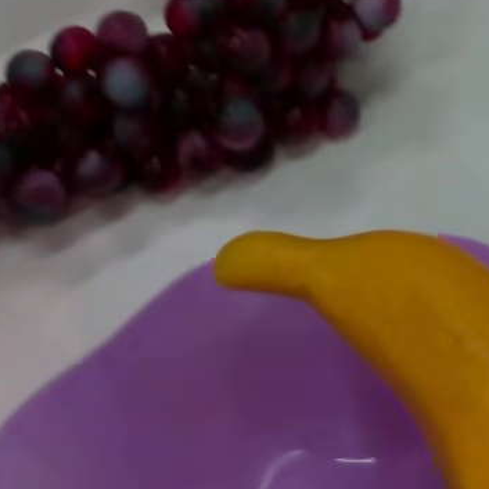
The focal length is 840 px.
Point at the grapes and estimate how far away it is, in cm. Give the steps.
Location: (171, 114)
Endpoints: (106, 15), (175, 187)
Size in the image = √((175 - 106)² + (187 - 15)²) = 185 px
Real size ≈ 6.6 cm
Distance from the camera = focal length · real size / size in the image = 840 · 6.6 / 185 = 30.0 cm
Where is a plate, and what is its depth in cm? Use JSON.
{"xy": [155, 391], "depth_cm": 23.9}
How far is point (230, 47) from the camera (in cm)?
27.9
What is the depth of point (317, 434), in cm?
25.4
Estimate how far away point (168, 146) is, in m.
0.30
